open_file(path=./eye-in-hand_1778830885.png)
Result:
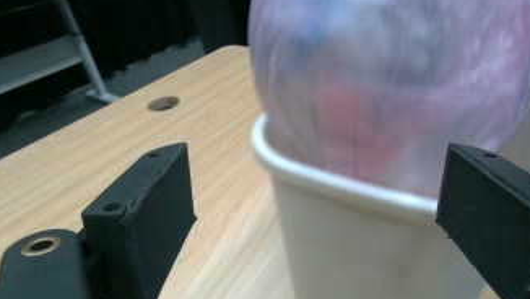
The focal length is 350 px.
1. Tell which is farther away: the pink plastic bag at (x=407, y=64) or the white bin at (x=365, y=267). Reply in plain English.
I'd go with the white bin.
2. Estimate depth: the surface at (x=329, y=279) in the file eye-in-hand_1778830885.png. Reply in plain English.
I'd estimate 18.4 centimetres.
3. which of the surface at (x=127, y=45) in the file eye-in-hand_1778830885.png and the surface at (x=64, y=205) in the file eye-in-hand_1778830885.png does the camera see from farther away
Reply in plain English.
I think the surface at (x=127, y=45) in the file eye-in-hand_1778830885.png.
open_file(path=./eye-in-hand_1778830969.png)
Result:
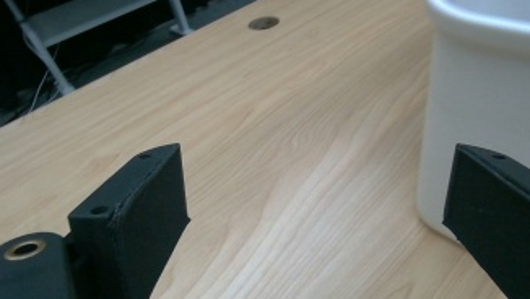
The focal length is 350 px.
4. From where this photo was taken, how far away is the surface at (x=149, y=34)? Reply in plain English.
Close to 227.0 centimetres.
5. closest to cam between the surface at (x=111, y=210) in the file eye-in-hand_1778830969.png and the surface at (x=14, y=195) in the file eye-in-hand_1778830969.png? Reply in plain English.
The surface at (x=111, y=210) in the file eye-in-hand_1778830969.png, I think.
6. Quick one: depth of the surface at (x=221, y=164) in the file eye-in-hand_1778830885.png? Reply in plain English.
Maybe 41.1 centimetres.
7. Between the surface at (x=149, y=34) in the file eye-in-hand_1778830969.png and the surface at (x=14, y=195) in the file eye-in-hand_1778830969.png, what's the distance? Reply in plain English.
About 212.6 centimetres apart.
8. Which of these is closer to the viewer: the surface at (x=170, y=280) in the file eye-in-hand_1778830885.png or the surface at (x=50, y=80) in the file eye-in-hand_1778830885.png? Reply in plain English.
It's the surface at (x=170, y=280) in the file eye-in-hand_1778830885.png.
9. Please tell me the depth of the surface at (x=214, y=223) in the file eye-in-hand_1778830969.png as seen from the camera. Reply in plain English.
Close to 27.7 centimetres.
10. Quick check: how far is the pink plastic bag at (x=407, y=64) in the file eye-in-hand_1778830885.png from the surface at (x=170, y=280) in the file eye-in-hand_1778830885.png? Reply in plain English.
24.9 centimetres
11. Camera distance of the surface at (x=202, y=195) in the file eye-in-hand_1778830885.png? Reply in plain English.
The depth is 37.0 centimetres.
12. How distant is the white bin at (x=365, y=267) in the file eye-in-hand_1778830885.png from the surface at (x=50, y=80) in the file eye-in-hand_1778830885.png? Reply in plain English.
I get 236.7 centimetres.
